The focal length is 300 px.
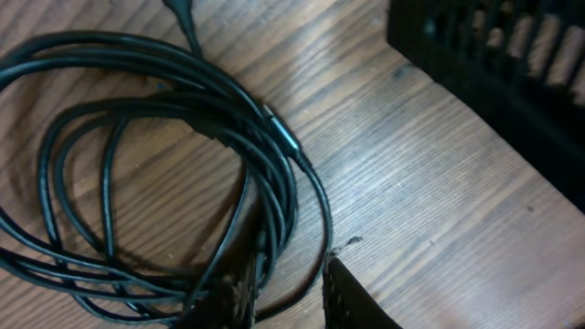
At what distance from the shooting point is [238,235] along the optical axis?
7.04 inches

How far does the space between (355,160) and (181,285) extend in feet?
0.43

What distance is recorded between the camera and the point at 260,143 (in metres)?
0.15

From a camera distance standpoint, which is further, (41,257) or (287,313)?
(287,313)

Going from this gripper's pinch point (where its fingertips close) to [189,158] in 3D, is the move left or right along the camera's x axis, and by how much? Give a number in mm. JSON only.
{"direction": "left", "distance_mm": 54}

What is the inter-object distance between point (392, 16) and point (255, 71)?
7.2cm

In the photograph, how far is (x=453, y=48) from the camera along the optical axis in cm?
7.7

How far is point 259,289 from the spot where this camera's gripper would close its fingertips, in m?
0.11

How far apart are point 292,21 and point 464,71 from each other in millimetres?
88

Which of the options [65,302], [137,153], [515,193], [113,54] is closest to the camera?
[113,54]

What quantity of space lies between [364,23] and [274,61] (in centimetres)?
4.7

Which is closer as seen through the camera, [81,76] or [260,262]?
[81,76]

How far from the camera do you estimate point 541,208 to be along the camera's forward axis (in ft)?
0.69

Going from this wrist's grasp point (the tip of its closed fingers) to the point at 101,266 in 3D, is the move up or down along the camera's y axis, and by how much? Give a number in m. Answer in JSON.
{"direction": "down", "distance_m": 0.022}

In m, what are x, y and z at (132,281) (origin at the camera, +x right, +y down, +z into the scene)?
(-0.093, 0.067, 0.170)

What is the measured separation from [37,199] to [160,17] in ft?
0.37

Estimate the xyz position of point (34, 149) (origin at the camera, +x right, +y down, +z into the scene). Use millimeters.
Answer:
(-125, -8, 142)

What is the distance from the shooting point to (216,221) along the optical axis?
173 millimetres

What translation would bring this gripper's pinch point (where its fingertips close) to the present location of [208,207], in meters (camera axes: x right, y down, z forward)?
(-0.047, -0.010, 0.073)

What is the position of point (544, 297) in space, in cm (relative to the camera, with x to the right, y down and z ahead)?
(21.4, 11.3, 25.1)

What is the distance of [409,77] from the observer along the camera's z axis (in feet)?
0.52

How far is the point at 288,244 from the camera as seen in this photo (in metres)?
0.18

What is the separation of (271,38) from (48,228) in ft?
0.49

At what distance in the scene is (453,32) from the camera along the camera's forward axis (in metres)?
0.08

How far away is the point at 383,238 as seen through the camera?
0.649ft

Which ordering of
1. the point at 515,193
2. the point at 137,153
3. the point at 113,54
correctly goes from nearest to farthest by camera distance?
the point at 113,54 < the point at 137,153 < the point at 515,193

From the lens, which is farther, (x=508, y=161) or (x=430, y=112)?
(x=508, y=161)
